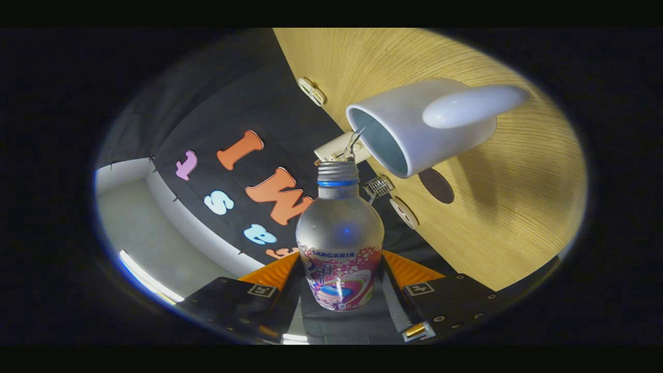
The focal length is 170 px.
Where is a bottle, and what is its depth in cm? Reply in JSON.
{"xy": [339, 233], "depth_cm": 9.5}
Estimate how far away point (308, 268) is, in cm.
10.9
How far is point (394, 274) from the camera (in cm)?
9.2
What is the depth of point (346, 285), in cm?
10.2
